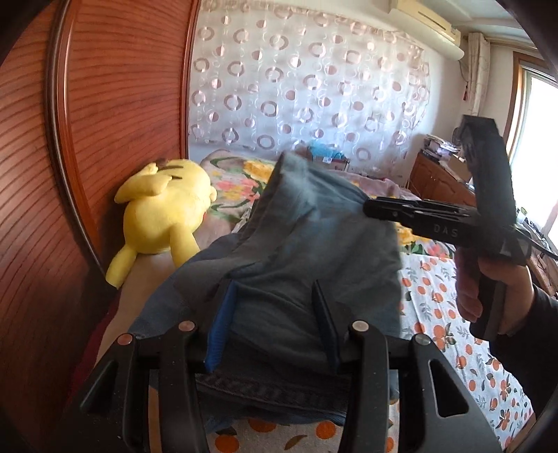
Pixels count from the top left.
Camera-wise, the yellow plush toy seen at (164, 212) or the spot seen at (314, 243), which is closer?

spot seen at (314, 243)

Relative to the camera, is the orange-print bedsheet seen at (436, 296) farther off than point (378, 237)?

Yep.

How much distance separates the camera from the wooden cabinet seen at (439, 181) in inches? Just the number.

59.9

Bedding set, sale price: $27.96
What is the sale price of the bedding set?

The sale price of the bedding set is $27.96.

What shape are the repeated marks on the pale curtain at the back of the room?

The marks on the curtain are round.

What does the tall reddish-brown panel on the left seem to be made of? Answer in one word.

Wood

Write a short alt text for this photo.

A gripper reaches toward dark fabric on a bed, with a yellow plush toy lying nearby.

